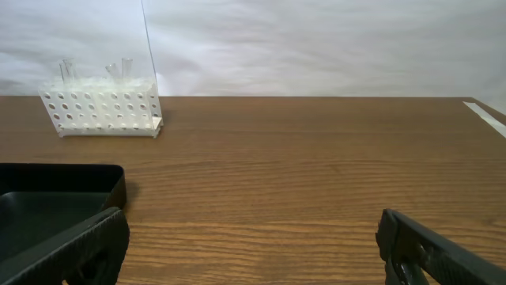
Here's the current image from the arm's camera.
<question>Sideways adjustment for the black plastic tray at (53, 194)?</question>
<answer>Something like 266 millimeters left.</answer>
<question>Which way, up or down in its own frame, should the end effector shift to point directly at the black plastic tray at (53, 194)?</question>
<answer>Move down.</answer>
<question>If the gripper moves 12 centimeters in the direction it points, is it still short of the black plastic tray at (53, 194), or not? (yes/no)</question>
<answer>yes</answer>
